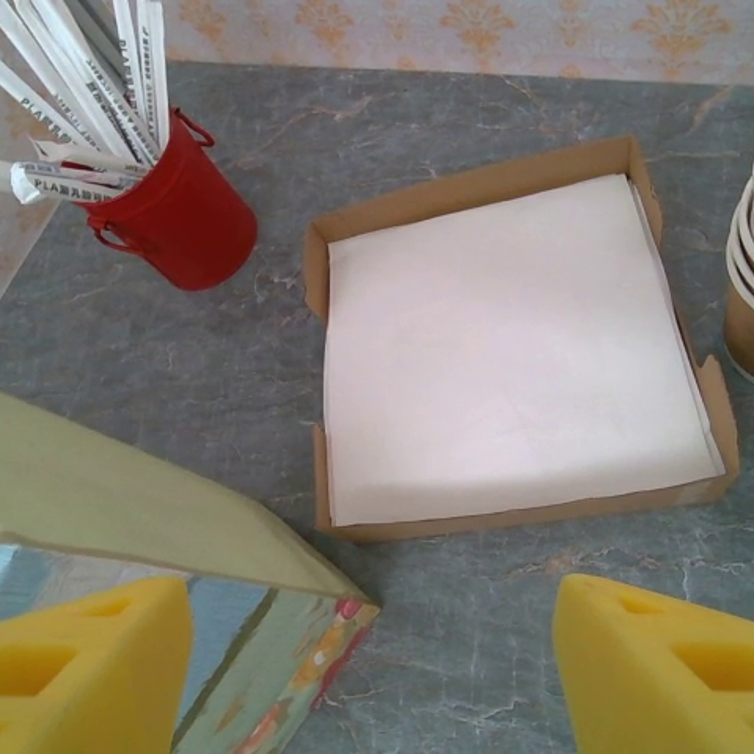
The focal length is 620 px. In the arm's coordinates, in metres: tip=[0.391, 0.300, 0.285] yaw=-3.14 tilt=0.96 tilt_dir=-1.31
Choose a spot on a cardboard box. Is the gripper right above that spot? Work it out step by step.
Cardboard box: at (536, 173)
Spot straight below the gripper: (539, 653)
Error right in the image: about 0.034 m
Error up in the image: about 0.272 m
Image right, in the arm's axes = (cos(yaw), sin(yaw)) = (cos(-3.14), sin(-3.14)) = (-1.000, -0.002)
Image up, in the arm's axes = (-sin(yaw), cos(yaw)) = (0.002, -1.000)
Move = error right * image right + error up * image up = 0.034 * (-1.000, -0.002) + 0.272 * (0.002, -1.000) = (-0.033, -0.272) m
New position = tip + move = (0.391, 0.300) + (-0.033, -0.272) = (0.358, 0.028) m
Length of the move = sqrt((-0.033)^2 + (-0.272)^2) = 0.274 m
Lined up (within 0.02 m)? 0.274 >= 0.02, so no
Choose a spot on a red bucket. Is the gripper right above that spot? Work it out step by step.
Red bucket: at (183, 219)
Spot straight below the gripper: (539, 653)
Error right in the image: about -0.206 m
Error up in the image: about 0.277 m
Image right, in the arm's axes = (cos(yaw), sin(yaw)) = (cos(-3.14), sin(-3.14)) = (-1.000, -0.002)
Image up, in the arm's axes = (-sin(yaw), cos(yaw)) = (0.002, -1.000)
Move = error right * image right + error up * image up = -0.206 * (-1.000, -0.002) + 0.277 * (0.002, -1.000) = (0.207, -0.277) m
New position = tip + move = (0.391, 0.300) + (0.207, -0.277) = (0.598, 0.023) m
Length of the move = sqrt(0.207^2 + (-0.277)^2) = 0.346 m
Lined up (within 0.02 m)? 0.346 >= 0.02, so no
